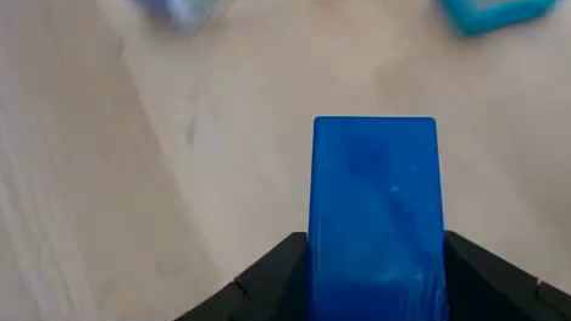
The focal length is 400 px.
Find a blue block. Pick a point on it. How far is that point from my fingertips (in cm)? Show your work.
Where the fingertips would meet: at (372, 247), depth ≈ 10.9 cm
Blue block: at (377, 295), depth ≈ 9.8 cm
Ahead = object depth - fingertip depth = 9.8 - 10.9 = -1.1 cm
Right of the fingertips ≈ 0.0 cm
Down from the fingertips ≈ 1.0 cm
Straight-line distance = sqrt(ahead^2 + right^2 + down^2) = sqrt((-1.1)^2 + 0.0^2 + 1.0^2) = 1.5 cm
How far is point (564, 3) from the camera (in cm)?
23.7
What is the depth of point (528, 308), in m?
0.064
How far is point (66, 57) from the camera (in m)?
0.197
